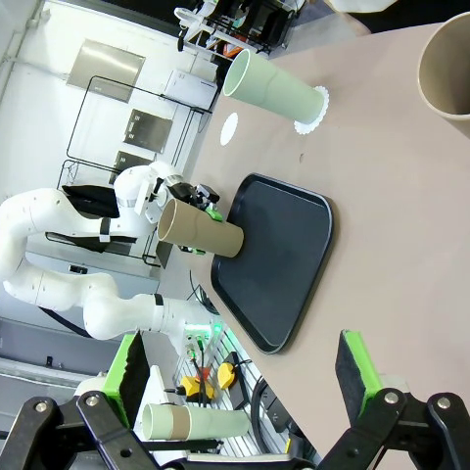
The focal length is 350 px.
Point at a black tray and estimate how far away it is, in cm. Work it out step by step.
Position in the image: (265, 284)
Edges: (245, 328), (294, 187)
Span in the image = sqrt((294 - 245)**2 + (328 - 187)**2) = 149 px
Physical span ~ 26.4 cm
Distance from the camera = focal length * physical span / span in the image = 350 * 26.4 / 149 = 62.0 cm
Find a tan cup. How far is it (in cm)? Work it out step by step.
Position in the image: (185, 225)
Edges: (160, 217), (240, 247)
Span in the image = sqrt((240 - 160)**2 + (247 - 217)**2) = 85 px
Physical span ~ 17.2 cm
Distance from the camera = focal length * physical span / span in the image = 350 * 17.2 / 85 = 70.8 cm
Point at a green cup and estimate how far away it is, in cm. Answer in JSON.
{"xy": [255, 82], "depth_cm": 50.9}
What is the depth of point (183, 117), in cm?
418.5
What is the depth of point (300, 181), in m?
0.589
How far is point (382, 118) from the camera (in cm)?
43.9
